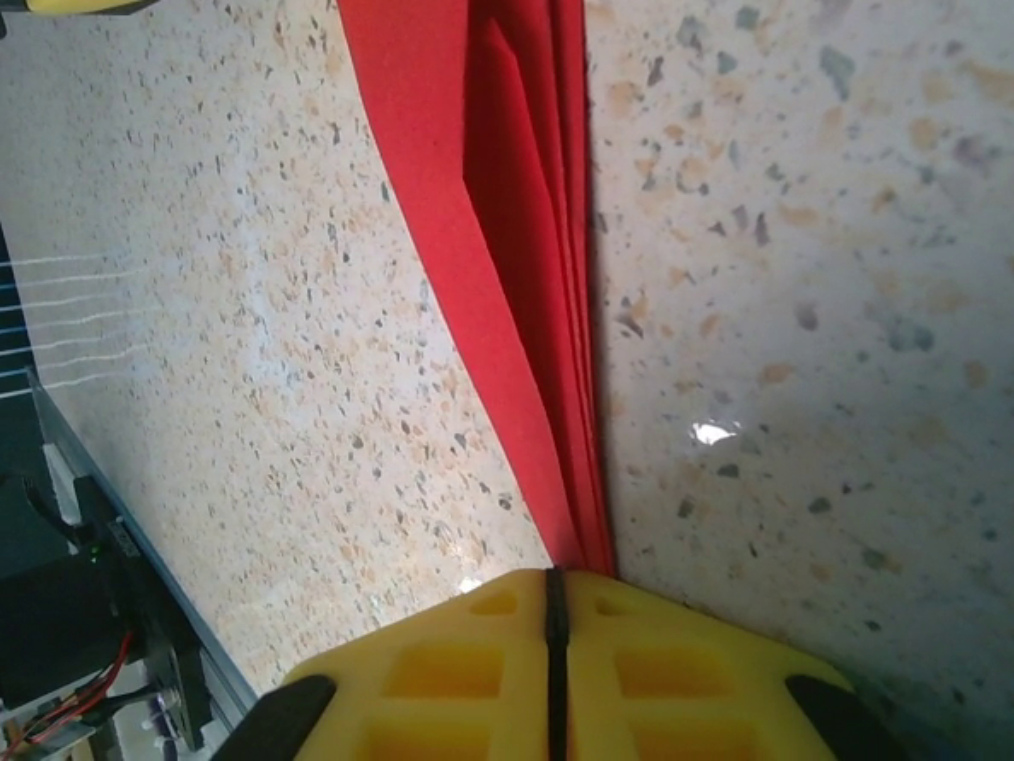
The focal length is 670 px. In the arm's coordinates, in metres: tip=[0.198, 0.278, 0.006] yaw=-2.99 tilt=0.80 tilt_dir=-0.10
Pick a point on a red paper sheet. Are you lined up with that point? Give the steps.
Red paper sheet: at (465, 43)
Spot straight below the gripper: (574, 596)
Error right in the picture ≈ -0.012 m
Error up in the picture ≈ 0.074 m
Picture right, in the arm's axes = (cos(yaw), sin(yaw)) = (cos(-2.99), sin(-2.99)) = (-0.989, -0.151)
Picture up, in the arm's axes = (-sin(yaw), cos(yaw)) = (0.151, -0.989)
Move = error right × picture right + error up × picture up = -0.012 × (-0.989, -0.151) + 0.074 × (0.151, -0.989) = (0.023, -0.071) m
New position = tip + move = (0.198, 0.278) + (0.023, -0.071) = (0.221, 0.207) m
Length of the move = √(0.023² + (-0.071)²) = 0.075 m
Lined up (within 0.02 m)? 0.075 ≥ 0.02, so no
